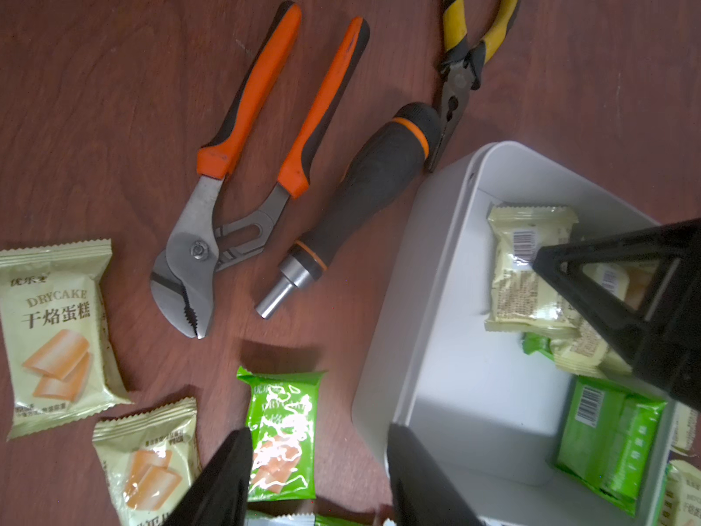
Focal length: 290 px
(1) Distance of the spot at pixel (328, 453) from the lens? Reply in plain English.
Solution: The camera sees the spot at pixel (328, 453) at a depth of 19.0 cm.
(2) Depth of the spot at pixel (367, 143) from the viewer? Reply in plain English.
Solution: From the lens, the spot at pixel (367, 143) is about 17.6 cm away.
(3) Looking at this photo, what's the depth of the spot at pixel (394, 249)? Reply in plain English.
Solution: The distance from the camera to the spot at pixel (394, 249) comes out to 20.8 cm.
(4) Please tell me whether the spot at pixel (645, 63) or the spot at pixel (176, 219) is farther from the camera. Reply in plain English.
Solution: Of the spot at pixel (645, 63) and the spot at pixel (176, 219), the one sitting further away is the spot at pixel (645, 63).
